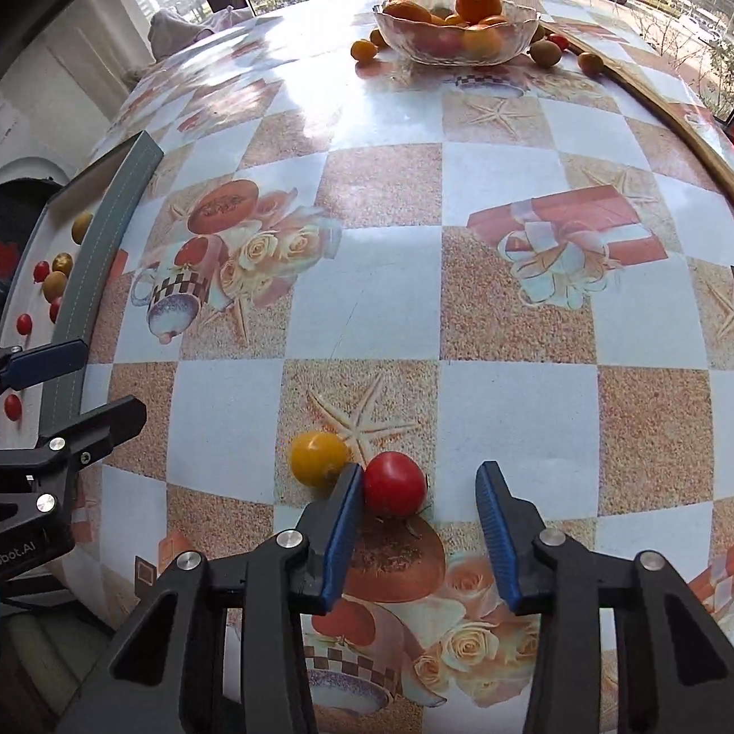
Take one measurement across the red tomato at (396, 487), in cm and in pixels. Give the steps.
True span ≈ 2.3 cm
Edge pixels: (396, 451), (396, 518)
Span in the image = 518 - 451 = 67 px
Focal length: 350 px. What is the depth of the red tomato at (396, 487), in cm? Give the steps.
Distance = focal length · true span / span in the image = 350 · 2.3 / 67 = 12.0 cm
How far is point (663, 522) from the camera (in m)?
0.114
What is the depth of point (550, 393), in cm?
13.0
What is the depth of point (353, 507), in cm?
9.8
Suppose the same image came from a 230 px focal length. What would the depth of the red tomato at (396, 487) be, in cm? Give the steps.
Distance = focal length · true span / span in the image = 230 · 2.3 / 67 = 7.9 cm
